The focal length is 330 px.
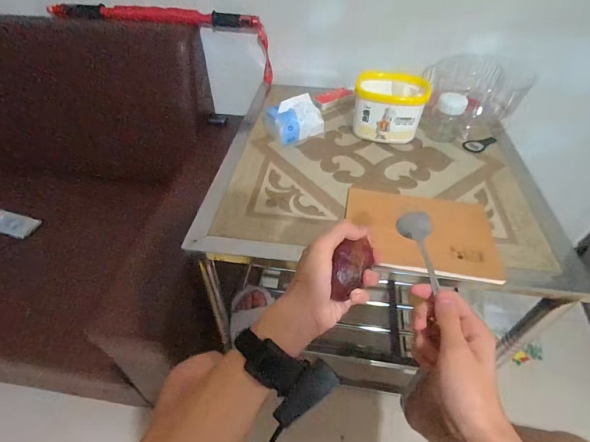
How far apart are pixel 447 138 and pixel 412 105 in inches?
6.14

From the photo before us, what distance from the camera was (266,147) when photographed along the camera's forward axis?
77.0cm

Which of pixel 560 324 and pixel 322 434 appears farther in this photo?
pixel 560 324

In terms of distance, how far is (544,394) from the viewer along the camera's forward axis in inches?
52.96

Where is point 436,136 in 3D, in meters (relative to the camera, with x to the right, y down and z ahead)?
(0.345, -0.207, 0.810)

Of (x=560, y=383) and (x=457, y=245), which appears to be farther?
(x=560, y=383)

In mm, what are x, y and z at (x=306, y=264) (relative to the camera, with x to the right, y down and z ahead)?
(12, 45, 343)

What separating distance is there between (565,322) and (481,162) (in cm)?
101.0

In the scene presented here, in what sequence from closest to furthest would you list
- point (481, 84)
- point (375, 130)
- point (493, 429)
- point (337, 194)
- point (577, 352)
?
point (493, 429), point (337, 194), point (375, 130), point (481, 84), point (577, 352)

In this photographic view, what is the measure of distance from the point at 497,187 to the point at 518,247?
160 mm

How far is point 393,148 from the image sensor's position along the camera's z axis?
0.778m

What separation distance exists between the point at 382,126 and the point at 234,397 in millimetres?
632

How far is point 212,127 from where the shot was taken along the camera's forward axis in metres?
1.009

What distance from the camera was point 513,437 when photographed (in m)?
0.284

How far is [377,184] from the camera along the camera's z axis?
2.227ft

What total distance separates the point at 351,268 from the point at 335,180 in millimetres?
368

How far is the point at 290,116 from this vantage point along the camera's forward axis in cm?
76.2

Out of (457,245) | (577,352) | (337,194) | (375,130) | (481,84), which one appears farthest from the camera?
(577,352)

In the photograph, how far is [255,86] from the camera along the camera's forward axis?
1.032 metres

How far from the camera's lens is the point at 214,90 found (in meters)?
1.052

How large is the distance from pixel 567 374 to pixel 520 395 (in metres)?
0.217

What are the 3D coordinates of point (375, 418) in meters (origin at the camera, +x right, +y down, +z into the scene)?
(0.230, 0.565, 0.953)

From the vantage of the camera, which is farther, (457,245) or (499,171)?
(499,171)
